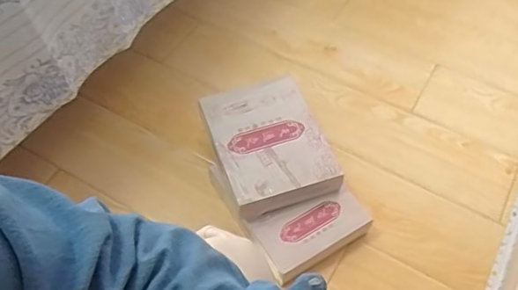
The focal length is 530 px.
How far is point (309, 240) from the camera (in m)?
0.923
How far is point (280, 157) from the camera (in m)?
0.970
